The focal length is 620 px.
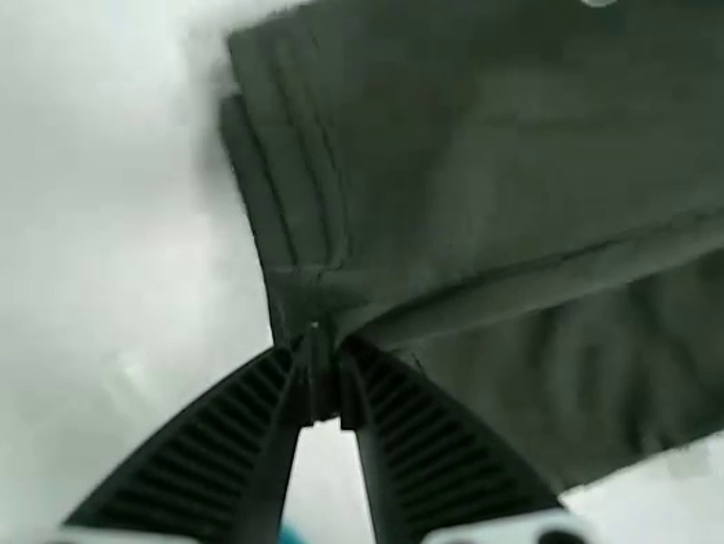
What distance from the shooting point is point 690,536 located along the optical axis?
0.815 ft

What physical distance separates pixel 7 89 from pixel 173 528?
6.77 inches

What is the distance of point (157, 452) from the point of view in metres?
0.093

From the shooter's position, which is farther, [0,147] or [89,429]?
[89,429]

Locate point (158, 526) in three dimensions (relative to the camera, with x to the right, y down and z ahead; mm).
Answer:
(-26, 33, 81)

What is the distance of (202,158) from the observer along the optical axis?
20.2cm

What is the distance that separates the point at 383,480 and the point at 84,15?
0.170m

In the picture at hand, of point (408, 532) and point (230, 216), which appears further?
point (230, 216)

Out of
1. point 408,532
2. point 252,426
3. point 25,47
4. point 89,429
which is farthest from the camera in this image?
point 89,429

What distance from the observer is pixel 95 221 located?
0.692 ft

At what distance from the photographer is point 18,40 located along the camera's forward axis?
19.3 cm

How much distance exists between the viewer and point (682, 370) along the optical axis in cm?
21.1

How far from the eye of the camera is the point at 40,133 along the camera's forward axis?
20.2 cm

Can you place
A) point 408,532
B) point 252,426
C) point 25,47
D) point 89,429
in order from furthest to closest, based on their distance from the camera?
point 89,429 > point 25,47 > point 252,426 > point 408,532

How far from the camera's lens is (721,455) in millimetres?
234

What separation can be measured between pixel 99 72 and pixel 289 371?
0.431 ft

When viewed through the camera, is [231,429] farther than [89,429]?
No

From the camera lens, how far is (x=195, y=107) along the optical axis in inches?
7.74

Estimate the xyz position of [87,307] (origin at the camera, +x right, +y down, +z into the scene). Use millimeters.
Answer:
(-98, 12, 222)

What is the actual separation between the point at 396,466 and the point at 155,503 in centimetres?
3.4

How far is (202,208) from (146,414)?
0.277 ft

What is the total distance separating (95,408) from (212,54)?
13.7cm

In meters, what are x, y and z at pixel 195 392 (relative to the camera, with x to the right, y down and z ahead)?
(-0.062, 0.045, 0.233)
